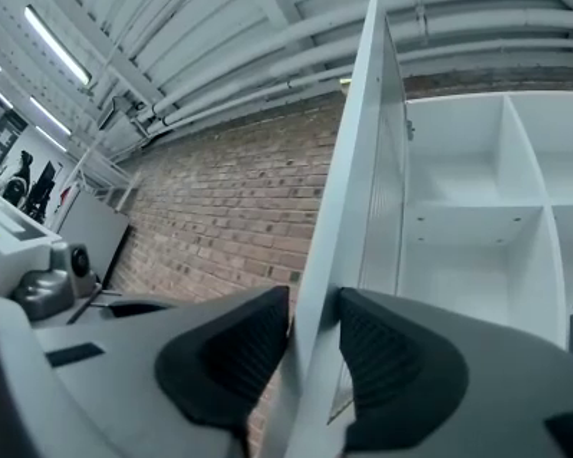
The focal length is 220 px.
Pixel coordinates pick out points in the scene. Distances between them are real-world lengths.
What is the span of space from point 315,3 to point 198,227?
1.568 metres

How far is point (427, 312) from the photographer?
0.067 meters

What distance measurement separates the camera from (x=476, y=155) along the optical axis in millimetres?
506

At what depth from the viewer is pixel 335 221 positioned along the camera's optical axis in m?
0.108

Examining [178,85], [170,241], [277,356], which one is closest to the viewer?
[277,356]

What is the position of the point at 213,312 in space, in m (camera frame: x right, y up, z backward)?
(-0.026, -0.029, -0.076)

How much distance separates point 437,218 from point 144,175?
280.2 centimetres

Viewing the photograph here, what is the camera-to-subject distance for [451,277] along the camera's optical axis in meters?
0.459

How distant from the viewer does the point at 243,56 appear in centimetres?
106.0

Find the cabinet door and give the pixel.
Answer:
(356, 168)

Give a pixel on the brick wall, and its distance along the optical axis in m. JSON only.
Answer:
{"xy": [220, 211], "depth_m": 1.209}

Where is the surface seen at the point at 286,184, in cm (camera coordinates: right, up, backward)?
(-0.3, 21.1, -102.6)

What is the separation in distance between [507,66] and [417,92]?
55.6cm

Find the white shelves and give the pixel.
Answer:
(536, 211)

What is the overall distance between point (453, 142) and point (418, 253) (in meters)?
0.362

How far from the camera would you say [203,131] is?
1.929 meters

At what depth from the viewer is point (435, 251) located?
500 mm

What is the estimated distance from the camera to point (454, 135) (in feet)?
1.589

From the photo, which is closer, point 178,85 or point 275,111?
point 275,111

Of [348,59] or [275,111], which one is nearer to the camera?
[348,59]
